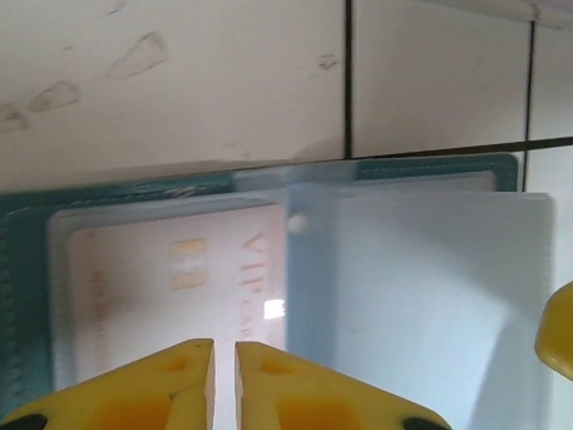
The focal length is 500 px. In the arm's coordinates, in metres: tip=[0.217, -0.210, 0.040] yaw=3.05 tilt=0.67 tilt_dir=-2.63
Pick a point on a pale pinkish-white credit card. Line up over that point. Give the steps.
Pale pinkish-white credit card: pixel (154, 283)
Spot straight below the gripper: (162, 319)
Error right in the picture ≈ -0.002 m
Error up in the picture ≈ 0.009 m
Picture right, in the arm's axes = (cos(yaw), sin(yaw)) = (cos(3.05), sin(3.05)) = (-0.996, 0.091)
Picture up, in the arm's axes = (-sin(yaw), cos(yaw)) = (-0.091, -0.996)
Move = error right × picture right + error up × picture up = -0.002 × (-0.996, 0.091) + 0.009 × (-0.091, -0.996) = (0.001, -0.009) m
Target = tip + move = (0.217, -0.210) + (0.001, -0.009) = (0.218, -0.219) m
Length of the move = √(0.001² + (-0.009)²) = 0.009 m
Lined up to begin with (within 0.02 m)? 0.009 < 0.02, so yes
